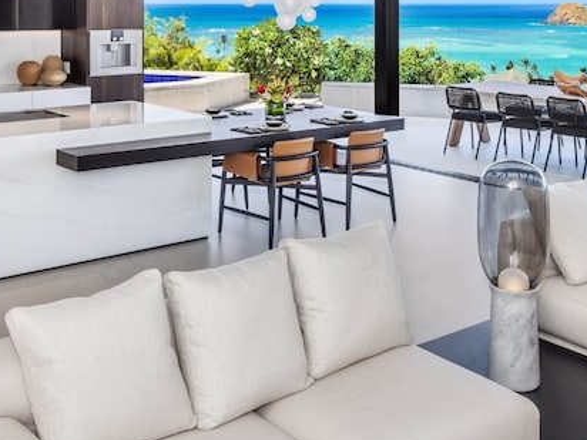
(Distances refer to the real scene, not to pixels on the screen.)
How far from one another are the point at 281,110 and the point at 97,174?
5.62 feet

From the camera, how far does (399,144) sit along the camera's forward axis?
10.8 m

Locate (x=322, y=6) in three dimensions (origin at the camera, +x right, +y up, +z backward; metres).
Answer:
(1.15, 8.42, -34.23)

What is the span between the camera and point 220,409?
281 centimetres

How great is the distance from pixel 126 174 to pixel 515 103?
17.8ft

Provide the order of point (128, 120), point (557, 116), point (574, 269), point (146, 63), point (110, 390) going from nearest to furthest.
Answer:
point (110, 390)
point (574, 269)
point (128, 120)
point (557, 116)
point (146, 63)

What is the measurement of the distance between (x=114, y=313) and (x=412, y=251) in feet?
13.1

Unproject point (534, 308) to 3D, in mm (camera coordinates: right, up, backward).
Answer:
(990, -362, -3639)

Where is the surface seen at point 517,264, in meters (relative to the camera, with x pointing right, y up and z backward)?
(0.92, -0.18, -3.61)

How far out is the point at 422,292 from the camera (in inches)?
215

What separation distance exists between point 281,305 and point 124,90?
6265 millimetres

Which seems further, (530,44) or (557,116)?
(530,44)

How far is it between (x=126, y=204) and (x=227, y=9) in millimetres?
25981

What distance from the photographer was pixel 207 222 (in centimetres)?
660

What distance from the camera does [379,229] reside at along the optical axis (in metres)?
3.48

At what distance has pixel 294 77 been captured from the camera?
1480 centimetres

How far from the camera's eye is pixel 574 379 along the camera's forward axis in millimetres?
3726

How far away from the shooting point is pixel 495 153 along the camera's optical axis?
33.7 feet

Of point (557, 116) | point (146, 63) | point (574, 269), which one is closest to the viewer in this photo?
point (574, 269)

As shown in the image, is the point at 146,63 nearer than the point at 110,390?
No

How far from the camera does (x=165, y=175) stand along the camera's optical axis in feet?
20.5

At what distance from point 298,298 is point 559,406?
1156 mm

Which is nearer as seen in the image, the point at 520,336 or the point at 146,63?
the point at 520,336
